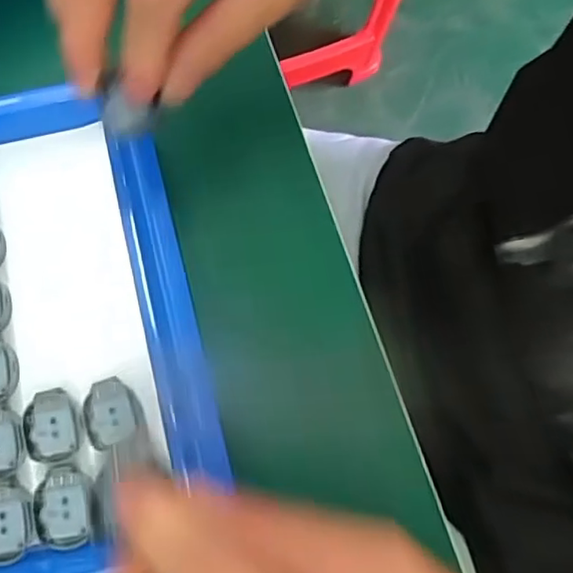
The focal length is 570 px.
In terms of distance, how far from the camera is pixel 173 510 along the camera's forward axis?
167mm

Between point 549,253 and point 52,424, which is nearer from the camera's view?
point 52,424

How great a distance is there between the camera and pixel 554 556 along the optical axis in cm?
38.7

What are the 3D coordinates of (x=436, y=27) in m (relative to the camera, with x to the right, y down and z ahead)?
(0.304, -0.539, 1.191)

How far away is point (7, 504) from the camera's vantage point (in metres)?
0.241

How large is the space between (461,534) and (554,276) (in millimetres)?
157

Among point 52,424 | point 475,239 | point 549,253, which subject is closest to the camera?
point 52,424

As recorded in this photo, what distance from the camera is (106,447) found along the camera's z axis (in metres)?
0.252

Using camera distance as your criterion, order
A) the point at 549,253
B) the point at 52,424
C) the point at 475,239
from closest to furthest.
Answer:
the point at 52,424 < the point at 549,253 < the point at 475,239

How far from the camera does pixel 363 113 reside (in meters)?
1.213

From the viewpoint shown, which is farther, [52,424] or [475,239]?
[475,239]

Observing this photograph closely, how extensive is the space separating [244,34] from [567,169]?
0.240 meters

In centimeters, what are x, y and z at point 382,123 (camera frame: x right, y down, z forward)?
(19.2, -34.6, 121.5)

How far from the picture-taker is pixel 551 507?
386mm

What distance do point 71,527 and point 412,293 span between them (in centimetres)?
26.7

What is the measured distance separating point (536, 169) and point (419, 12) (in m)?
0.948

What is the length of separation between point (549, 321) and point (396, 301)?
3.90 inches

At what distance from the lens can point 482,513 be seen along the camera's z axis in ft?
1.295

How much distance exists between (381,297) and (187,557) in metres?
0.302

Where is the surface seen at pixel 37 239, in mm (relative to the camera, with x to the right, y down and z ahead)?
(-129, -23, 277)

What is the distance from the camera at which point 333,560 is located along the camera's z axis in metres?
0.168

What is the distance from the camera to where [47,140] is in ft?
0.897
